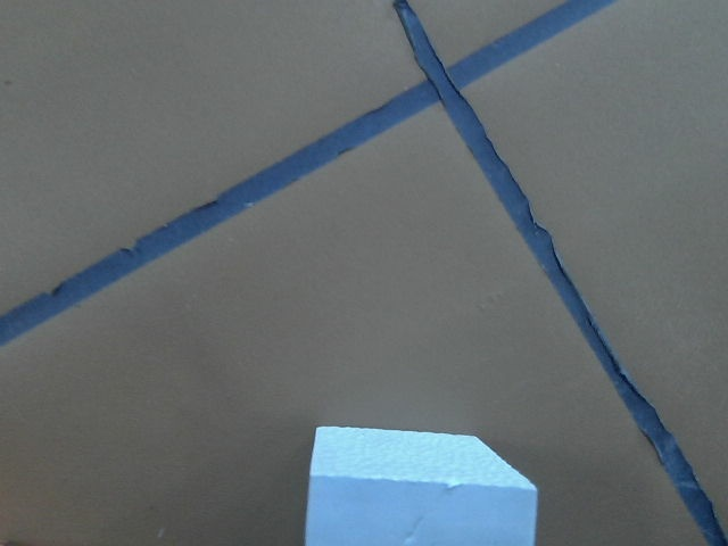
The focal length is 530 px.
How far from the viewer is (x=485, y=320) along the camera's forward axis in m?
0.200

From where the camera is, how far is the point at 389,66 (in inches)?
8.09

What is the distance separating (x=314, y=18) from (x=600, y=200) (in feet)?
0.433

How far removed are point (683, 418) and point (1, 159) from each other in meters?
0.274

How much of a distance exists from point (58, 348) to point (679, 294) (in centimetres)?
23.4

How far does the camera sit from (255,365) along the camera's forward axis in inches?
7.64

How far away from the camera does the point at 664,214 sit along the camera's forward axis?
20.7 centimetres

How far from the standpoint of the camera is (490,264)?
0.202 meters

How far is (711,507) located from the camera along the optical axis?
0.199 meters

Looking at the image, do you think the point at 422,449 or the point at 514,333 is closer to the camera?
the point at 422,449

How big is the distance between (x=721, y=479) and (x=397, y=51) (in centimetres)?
20.7

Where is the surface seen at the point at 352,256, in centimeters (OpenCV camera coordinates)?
(-0.4, -0.7, 19.9)

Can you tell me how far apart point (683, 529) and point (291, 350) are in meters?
0.162

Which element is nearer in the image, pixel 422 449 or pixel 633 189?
pixel 422 449

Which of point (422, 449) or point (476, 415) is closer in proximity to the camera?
point (422, 449)

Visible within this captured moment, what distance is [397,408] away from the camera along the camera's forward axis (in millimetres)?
196

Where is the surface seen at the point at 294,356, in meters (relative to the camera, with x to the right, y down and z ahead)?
(-0.026, 0.030, 0.195)

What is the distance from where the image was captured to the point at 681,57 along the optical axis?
0.213 meters

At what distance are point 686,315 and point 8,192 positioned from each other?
260mm

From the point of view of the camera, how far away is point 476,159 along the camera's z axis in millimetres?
205

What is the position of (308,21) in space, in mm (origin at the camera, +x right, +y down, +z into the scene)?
(-21, -99, 205)
